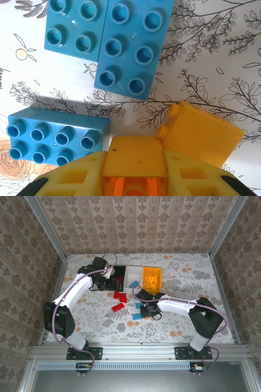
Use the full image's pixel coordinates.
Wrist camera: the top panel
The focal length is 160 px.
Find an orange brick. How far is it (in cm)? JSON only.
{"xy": [135, 152], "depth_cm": 9.0}
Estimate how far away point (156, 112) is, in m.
0.11
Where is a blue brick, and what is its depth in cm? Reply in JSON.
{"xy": [57, 137], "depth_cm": 9.6}
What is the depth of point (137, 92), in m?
0.09
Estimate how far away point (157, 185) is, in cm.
7.7
